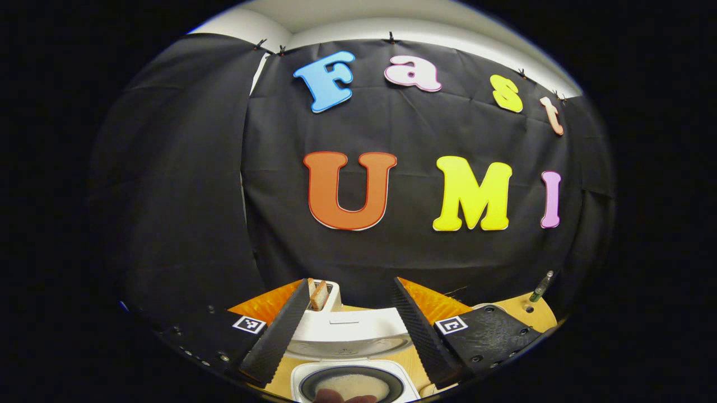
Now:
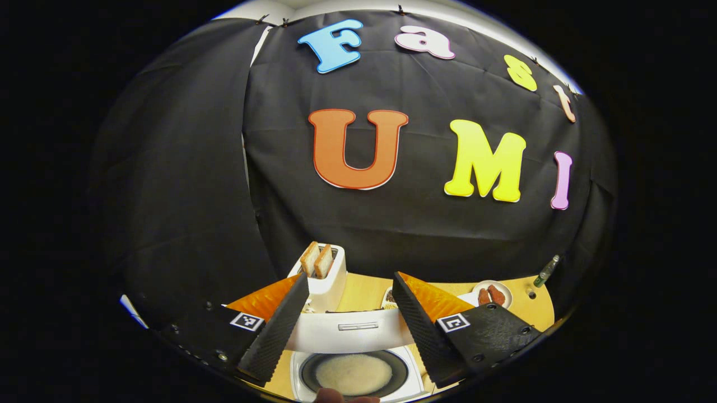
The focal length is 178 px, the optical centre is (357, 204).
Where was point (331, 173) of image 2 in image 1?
[326, 215]
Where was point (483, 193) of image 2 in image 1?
[471, 226]
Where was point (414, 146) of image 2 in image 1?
[403, 186]
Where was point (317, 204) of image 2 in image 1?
[313, 243]
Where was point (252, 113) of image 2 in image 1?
[249, 151]
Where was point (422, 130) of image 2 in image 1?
[410, 169]
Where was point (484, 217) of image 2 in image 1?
[473, 246]
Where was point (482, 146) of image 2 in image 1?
[468, 180]
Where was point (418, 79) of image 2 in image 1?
[405, 119]
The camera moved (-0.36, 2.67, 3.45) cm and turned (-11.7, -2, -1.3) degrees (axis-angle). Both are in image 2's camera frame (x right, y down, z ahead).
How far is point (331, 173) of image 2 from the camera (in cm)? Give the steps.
Same point in image 1: (326, 215)
Lens distortion: small
Without the rotation = (326, 215) rotated by (11.7, 2, 1.3) degrees = (332, 178)
Shift in y = 178 - 173 = 5 px, too small to triangulate
Depth by eye: about 55.7 cm
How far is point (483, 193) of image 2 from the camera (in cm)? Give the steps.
Same point in image 1: (471, 226)
Lens distortion: too large to triangulate
Depth by eye: about 49.9 cm
